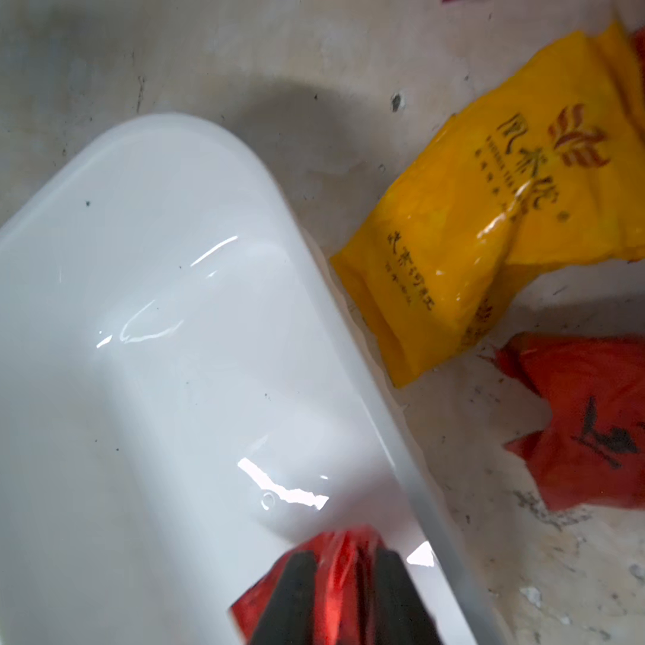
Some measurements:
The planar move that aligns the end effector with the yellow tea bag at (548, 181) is 58 mm to the right and 78 mm up.
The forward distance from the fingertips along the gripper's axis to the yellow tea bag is 48 mm.
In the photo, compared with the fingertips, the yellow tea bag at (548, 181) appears higher.
